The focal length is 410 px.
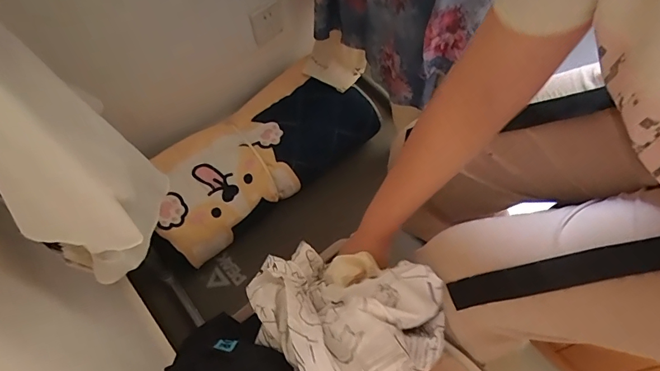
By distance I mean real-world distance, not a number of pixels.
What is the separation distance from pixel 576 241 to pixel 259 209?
72.6 cm

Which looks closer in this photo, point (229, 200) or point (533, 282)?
point (533, 282)

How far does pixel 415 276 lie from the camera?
1.477 feet

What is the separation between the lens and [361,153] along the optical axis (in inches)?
42.46

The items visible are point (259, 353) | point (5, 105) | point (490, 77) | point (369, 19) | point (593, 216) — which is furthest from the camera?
point (369, 19)

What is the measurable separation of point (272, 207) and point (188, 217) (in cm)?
22.7

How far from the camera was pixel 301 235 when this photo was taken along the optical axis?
1.041 meters

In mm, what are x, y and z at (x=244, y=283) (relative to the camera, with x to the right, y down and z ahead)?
(-204, 233, 971)

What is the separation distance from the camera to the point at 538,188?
1.700ft

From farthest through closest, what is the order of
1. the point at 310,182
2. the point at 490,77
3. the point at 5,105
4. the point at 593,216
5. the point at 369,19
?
the point at 310,182, the point at 369,19, the point at 593,216, the point at 490,77, the point at 5,105

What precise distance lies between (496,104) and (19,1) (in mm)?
556

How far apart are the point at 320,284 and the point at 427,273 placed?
14.9 cm

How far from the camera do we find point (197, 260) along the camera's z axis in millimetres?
895

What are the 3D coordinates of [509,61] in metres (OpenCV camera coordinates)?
(0.160, -0.111, 0.365)

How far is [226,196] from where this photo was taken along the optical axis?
900 millimetres

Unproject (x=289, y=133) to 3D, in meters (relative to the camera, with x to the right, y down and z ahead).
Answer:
(-0.095, -0.122, 0.954)

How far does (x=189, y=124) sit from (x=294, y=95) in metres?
0.273

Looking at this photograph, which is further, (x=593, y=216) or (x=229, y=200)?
(x=229, y=200)

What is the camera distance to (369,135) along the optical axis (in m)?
1.068

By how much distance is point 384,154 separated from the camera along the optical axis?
108.0 centimetres

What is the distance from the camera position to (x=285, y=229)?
1.033 metres

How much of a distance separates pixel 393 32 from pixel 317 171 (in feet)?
1.257

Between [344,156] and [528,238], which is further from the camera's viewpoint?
[344,156]
